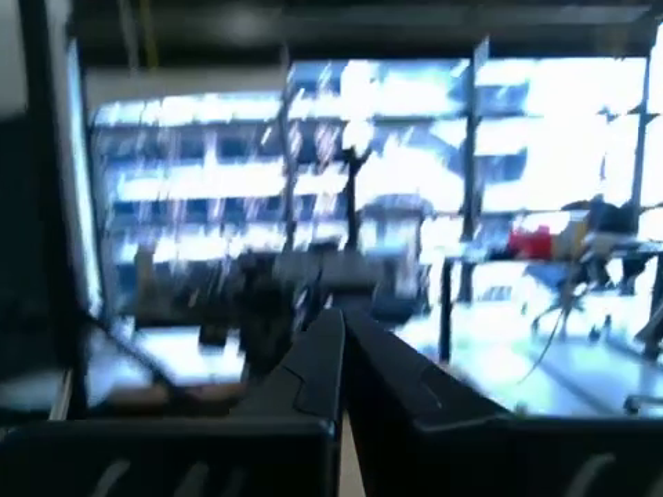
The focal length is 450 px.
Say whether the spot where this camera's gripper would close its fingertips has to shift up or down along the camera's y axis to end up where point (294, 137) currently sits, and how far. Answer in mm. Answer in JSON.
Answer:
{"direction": "up", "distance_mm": 687}

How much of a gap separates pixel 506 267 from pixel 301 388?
9.553 feet

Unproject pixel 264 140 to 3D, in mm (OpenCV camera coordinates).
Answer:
(-404, -647, 2650)

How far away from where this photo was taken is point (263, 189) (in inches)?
105.13

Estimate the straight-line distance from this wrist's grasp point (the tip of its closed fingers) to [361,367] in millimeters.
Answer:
27

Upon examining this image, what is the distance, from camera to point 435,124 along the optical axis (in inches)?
112.91

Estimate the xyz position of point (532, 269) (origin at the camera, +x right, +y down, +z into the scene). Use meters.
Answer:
(1.249, 0.134, 2.883)

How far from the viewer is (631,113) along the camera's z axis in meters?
3.000

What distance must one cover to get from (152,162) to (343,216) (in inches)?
46.33

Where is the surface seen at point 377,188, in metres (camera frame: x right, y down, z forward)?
(0.283, -0.376, 2.832)

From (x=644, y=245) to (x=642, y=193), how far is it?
0.455 m

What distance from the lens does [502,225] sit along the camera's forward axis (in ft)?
9.858

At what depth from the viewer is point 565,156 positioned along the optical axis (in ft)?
9.850

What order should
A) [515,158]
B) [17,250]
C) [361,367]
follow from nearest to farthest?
[361,367]
[17,250]
[515,158]

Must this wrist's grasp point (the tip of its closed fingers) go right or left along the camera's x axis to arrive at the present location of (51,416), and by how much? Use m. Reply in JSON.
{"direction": "left", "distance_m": 0.506}

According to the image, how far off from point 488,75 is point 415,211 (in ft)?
3.177

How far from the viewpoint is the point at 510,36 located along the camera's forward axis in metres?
2.866

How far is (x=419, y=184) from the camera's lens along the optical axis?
2.875 m

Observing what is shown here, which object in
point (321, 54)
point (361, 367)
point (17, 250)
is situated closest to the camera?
point (361, 367)

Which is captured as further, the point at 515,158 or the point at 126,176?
the point at 515,158

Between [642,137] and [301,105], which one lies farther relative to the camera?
[642,137]

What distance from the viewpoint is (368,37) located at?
2729mm

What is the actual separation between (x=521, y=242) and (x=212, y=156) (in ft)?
6.265

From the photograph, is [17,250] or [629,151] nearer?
[17,250]

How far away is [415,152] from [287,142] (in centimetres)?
80.8

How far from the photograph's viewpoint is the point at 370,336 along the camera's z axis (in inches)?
3.43

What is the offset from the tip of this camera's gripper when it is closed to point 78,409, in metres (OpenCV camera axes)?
(-0.479, 0.283, 0.690)
